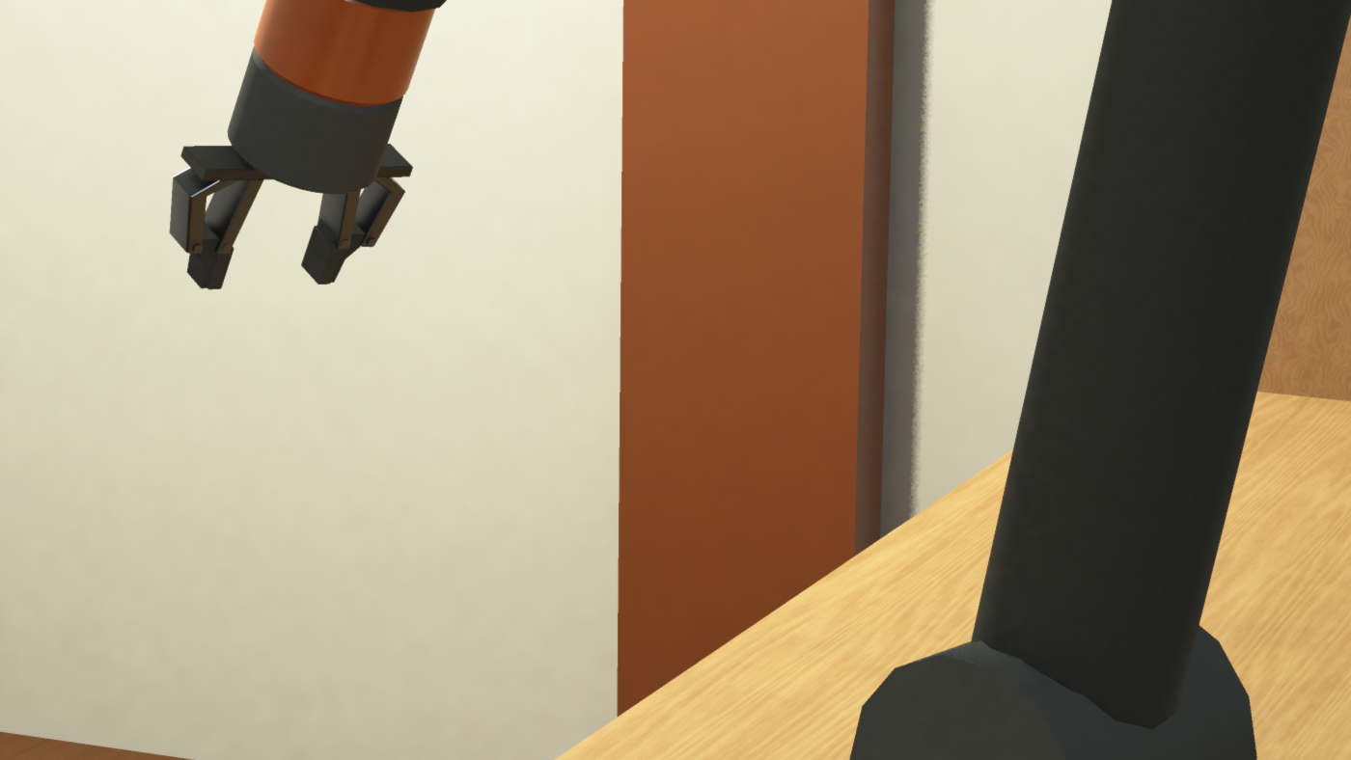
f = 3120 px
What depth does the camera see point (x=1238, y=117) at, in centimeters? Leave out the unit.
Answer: 102.0
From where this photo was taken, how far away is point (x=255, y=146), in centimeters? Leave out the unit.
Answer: 135.4
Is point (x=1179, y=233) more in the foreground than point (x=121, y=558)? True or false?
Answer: True.
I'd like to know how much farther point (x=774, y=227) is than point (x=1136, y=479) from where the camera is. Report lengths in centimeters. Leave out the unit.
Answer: 256.5
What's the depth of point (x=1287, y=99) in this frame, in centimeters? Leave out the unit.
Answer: 102.2
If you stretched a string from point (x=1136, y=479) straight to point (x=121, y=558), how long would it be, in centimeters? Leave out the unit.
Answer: 321.8
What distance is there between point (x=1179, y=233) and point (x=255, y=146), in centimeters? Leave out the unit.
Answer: 47.7
